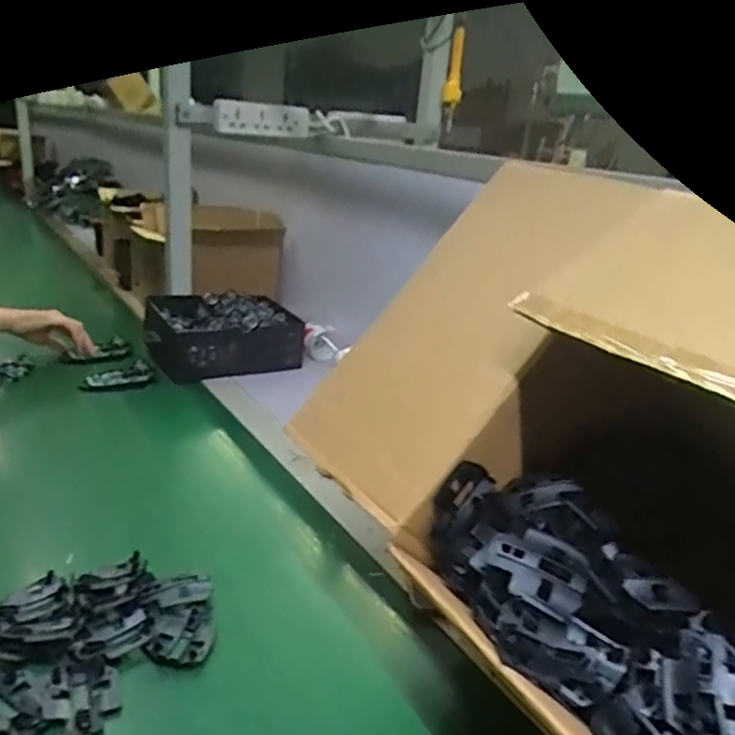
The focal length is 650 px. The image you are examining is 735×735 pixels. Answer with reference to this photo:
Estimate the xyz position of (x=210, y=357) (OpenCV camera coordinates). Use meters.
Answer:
(-0.252, -0.016, 1.044)

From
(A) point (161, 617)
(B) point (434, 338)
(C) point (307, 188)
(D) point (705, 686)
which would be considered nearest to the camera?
(D) point (705, 686)

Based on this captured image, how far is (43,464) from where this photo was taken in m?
0.889

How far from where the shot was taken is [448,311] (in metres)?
0.675

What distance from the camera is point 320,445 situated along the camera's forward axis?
0.650 m

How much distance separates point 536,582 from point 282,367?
2.483 feet

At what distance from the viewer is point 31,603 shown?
0.575m

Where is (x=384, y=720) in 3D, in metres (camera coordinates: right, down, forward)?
(0.015, 0.302, 0.558)

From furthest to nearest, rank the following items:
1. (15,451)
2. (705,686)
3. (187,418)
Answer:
(187,418) > (15,451) > (705,686)

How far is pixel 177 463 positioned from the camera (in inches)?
40.67

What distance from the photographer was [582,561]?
451 mm

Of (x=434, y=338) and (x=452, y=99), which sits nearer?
(x=434, y=338)

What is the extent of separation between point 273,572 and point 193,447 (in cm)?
47.8

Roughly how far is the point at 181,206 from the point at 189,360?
0.812ft

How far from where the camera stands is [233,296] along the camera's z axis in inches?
45.62

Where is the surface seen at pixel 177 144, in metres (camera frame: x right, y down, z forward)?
(-0.291, -0.343, 1.000)

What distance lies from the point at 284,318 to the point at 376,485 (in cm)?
49.1

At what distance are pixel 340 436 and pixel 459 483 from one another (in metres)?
0.198

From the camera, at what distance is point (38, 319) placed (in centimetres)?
104.2

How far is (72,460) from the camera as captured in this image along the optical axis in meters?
0.924

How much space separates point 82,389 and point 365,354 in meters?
0.548

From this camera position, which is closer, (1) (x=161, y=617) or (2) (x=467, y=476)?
(2) (x=467, y=476)

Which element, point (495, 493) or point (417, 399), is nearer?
point (495, 493)
